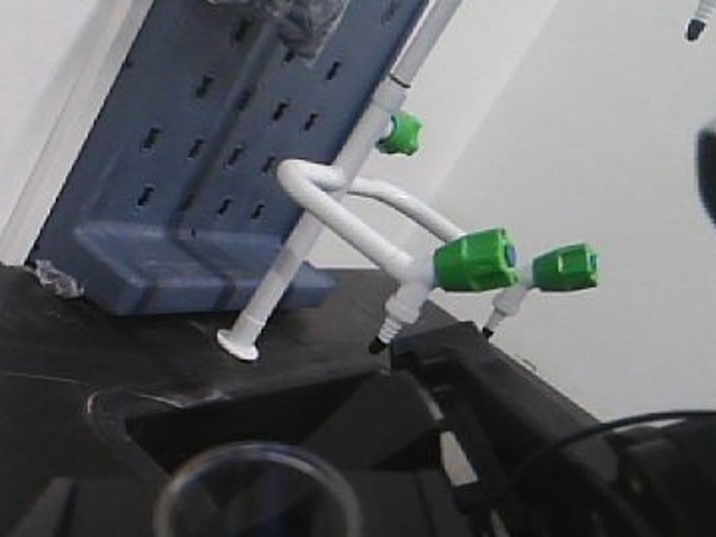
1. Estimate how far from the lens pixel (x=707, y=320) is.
4 feet.
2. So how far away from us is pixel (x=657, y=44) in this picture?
4 feet.
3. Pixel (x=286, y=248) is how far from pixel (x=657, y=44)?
2 feet.
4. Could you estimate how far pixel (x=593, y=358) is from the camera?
5 feet.
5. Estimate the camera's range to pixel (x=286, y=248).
3 feet.
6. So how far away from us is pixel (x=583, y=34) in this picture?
4 feet.
